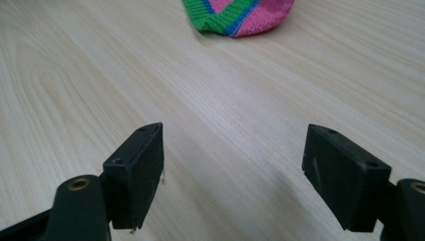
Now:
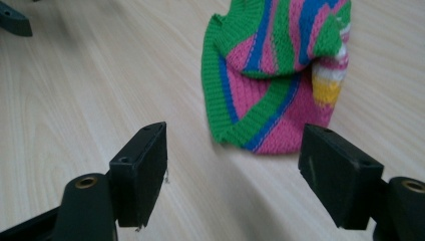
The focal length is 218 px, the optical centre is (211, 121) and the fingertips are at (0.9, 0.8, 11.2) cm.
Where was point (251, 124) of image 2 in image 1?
[229, 14]
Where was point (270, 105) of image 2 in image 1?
[244, 2]
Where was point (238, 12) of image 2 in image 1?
out of view
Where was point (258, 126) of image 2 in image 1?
[235, 15]
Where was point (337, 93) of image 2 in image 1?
out of view
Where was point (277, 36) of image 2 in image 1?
out of view
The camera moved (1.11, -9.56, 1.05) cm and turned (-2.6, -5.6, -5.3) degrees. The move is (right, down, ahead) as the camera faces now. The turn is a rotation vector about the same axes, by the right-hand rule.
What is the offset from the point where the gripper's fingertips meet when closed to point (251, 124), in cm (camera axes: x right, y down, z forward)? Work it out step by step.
Same point in image 1: (229, 14)
Lens distortion: small
Corrected for the turn = (229, 14) rotated by (2.6, 5.6, 5.3) degrees = (262, 3)
Shift in y = 3 - 124 = -121 px
Pixels from centre = 3 - 121 = -118 px
Depth = (focal length * move down - pixels from centre * move ahead) / shift = (218 * (-9.56) - (-118) * 1.05) / (-121) = (-2084.08 - (-123.9)) / (-121) = -1960.18 / (-121) = 16.2 cm
Right of the camera = (x - centre x) * depth / focal length = (251 - 211) * 16.2 / 218 = 3.0 cm
Down from the camera = (y - centre y) * depth / focal length = (124 - 121) * 16.2 / 218 = 0.2 cm
Offset = (right, down, depth) - fingertips = (3.0, 0.2, 16.2) - (0.9, 0.8, 11.2) = (2.1, -0.6, 5.0) cm
Would the fingertips close on that exact spot? no
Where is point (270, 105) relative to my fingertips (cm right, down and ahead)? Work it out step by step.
Same point in image 1: (244, 2)
Lens distortion: small
Corrected for the turn = (244, 2) rotated by (2.6, 5.6, 5.3) degrees = (279, -9)
Shift in y = -9 - 105 = -114 px
Pixels from centre = -9 - 121 = -130 px
Depth = (focal length * move down - pixels from centre * move ahead) / shift = (218 * (-9.56) - (-130) * 1.05) / (-114) = (-2084.08 - (-136.5)) / (-114) = -1947.58 / (-114) = 17.1 cm
Right of the camera = (x - centre x) * depth / focal length = (270 - 211) * 17.1 / 218 = 4.6 cm
Down from the camera = (y - centre y) * depth / focal length = (105 - 121) * 17.1 / 218 = -1.3 cm
Offset = (right, down, depth) - fingertips = (4.6, -1.3, 17.1) - (0.9, 0.8, 11.2) = (3.7, -2.1, 5.9) cm
Would the fingertips close on that exact spot? no
